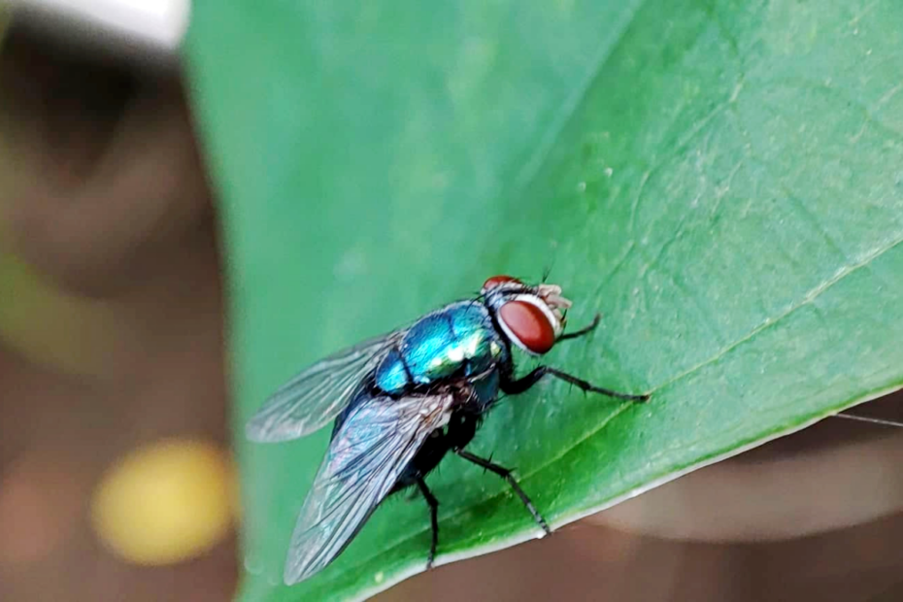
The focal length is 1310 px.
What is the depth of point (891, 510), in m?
0.044
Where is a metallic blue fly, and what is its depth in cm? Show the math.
Position in the image: (410, 407)
Opposite edges: (284, 573), (558, 293)
Apparent size = √((558 − 284)² + (573 − 293)²) = 392 px
Actual size ≈ 1.0 cm
Depth = focal length × actual size / apparent size = 1310 × 1.0 / 392 = 3.3 cm
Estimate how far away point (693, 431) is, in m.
0.026
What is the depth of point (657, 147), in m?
0.029
